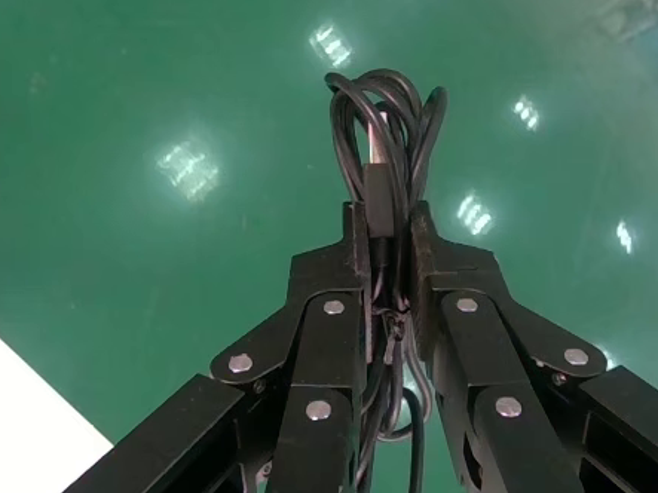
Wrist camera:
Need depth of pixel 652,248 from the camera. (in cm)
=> It's about 139.3 centimeters away.
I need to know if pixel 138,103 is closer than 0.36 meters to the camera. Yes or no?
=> no
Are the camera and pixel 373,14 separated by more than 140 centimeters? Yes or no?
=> no
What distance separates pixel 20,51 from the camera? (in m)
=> 0.580 meters from the camera.
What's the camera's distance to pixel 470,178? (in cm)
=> Looks like 101.3 centimeters.
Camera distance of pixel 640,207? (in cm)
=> Around 143.3 centimeters.
